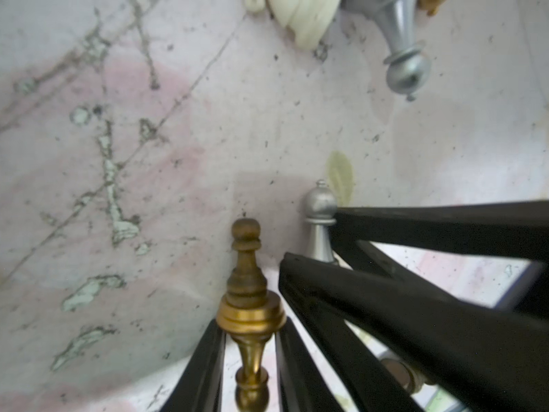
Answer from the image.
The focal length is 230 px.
Input: Depth estimate for point x=127, y=189, please.
Output: 67 mm
Input: How far back from the lens is point x=520, y=71?
Output: 148 mm
Input: Depth reading at point x=376, y=192?
Output: 119 mm
Input: how far away is point x=179, y=22 from point x=376, y=192
Output: 104 mm
Input: Can you tell how far point x=466, y=94 is from the camera?
Output: 131 mm
Input: Given point x=231, y=191 and point x=179, y=22, return the one closer to the camera.
Output: Point x=179, y=22
